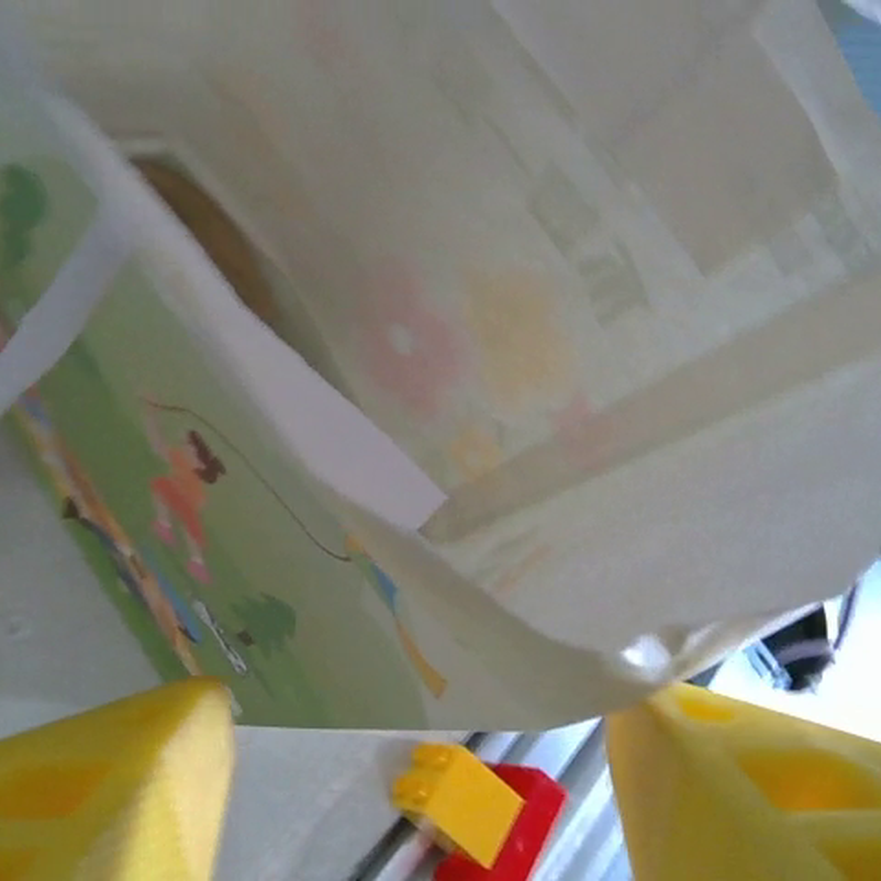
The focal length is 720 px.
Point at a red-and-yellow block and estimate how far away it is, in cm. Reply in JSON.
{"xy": [468, 817], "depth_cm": 29.6}
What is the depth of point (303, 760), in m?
0.30
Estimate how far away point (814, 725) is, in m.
0.07
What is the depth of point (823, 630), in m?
0.48
